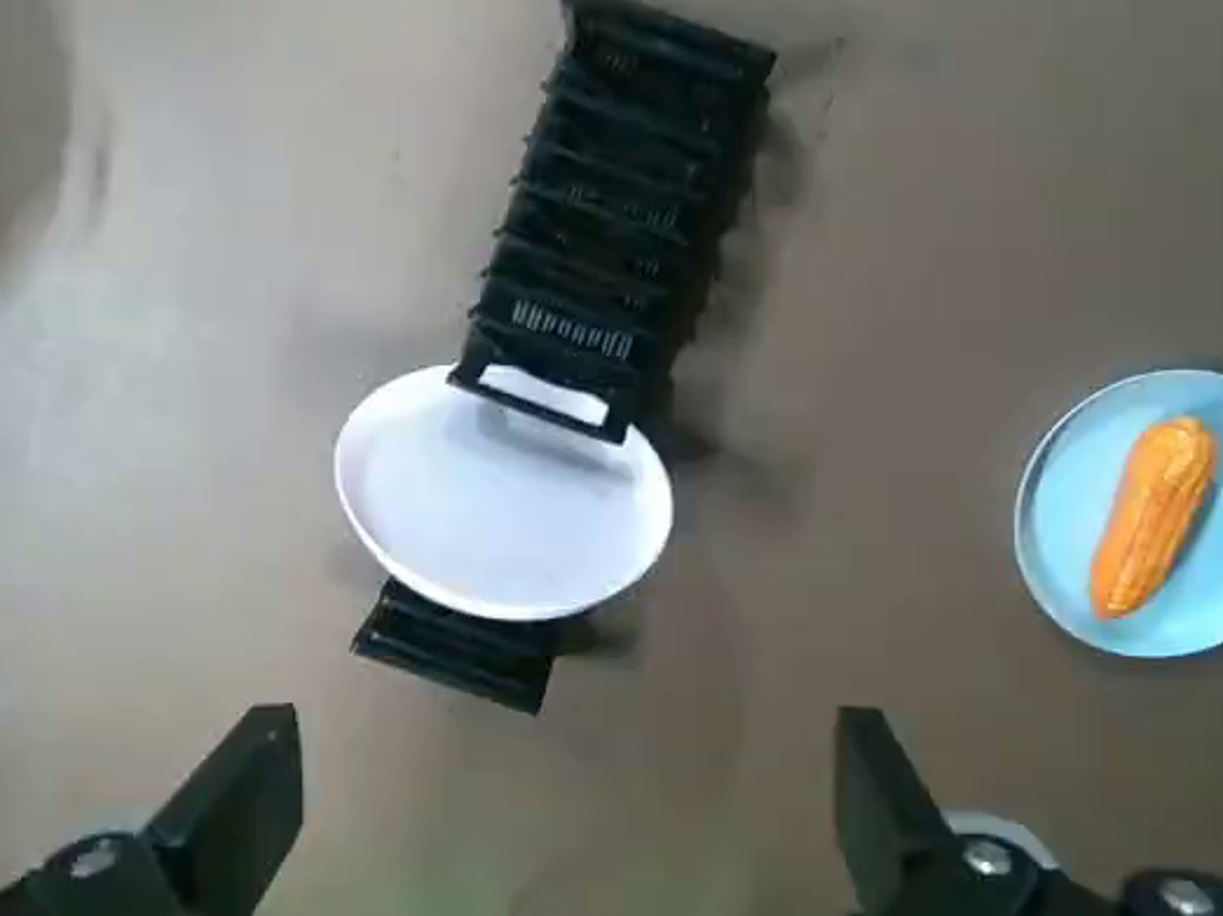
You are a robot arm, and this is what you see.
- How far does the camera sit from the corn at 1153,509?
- It's 53.8 cm away.
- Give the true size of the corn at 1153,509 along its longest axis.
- close to 13.1 cm
